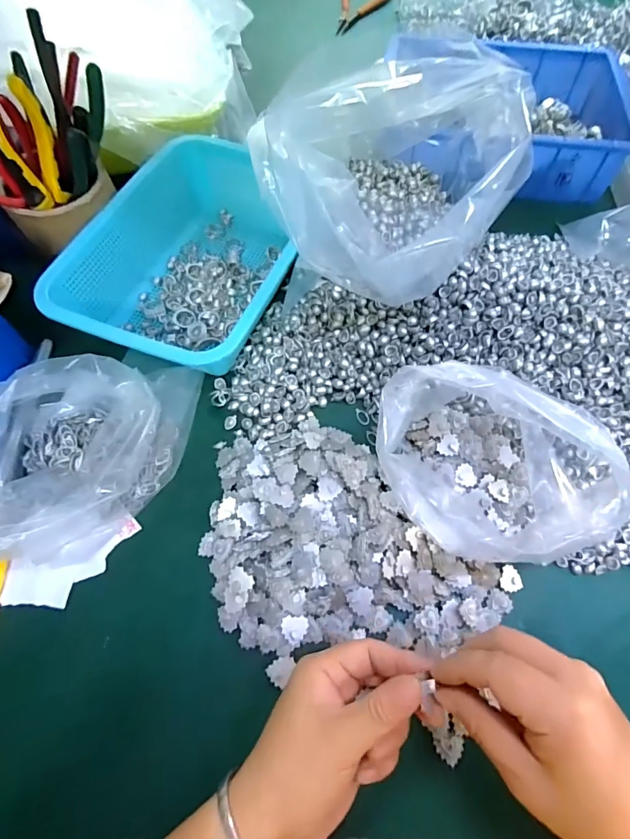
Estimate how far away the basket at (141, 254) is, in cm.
46.4
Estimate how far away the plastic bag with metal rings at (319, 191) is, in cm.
45.0
